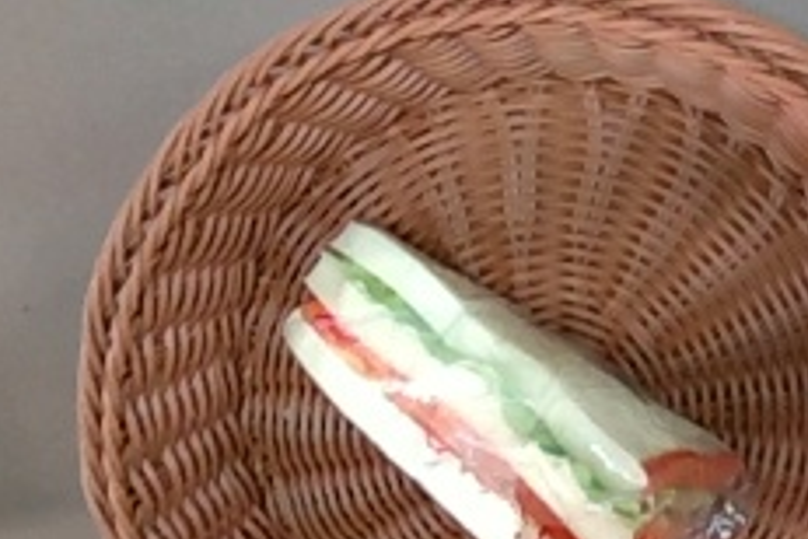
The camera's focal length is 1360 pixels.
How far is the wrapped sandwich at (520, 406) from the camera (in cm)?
38.9
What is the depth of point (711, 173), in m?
0.44
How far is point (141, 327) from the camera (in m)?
0.43
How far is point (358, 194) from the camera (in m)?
0.45
